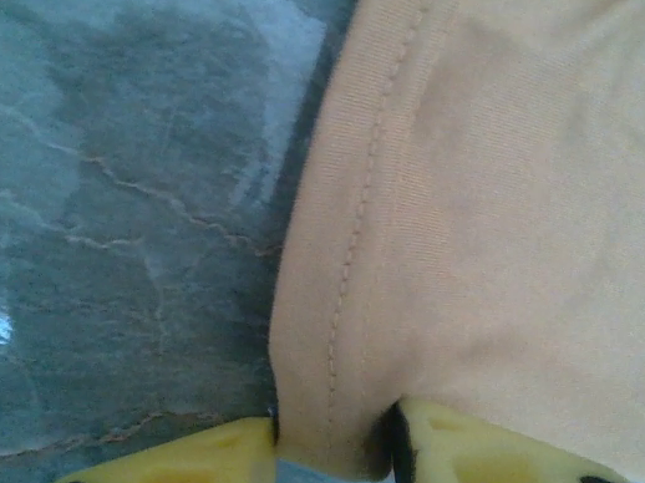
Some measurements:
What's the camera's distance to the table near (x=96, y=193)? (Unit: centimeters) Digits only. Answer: 7.4
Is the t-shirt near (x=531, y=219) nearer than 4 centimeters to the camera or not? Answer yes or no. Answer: no
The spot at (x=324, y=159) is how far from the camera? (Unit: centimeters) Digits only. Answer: 8.1
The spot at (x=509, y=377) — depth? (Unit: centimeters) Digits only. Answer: 10.6
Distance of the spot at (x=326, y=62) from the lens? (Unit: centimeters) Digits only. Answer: 7.9
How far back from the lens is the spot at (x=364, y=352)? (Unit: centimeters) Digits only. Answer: 8.9
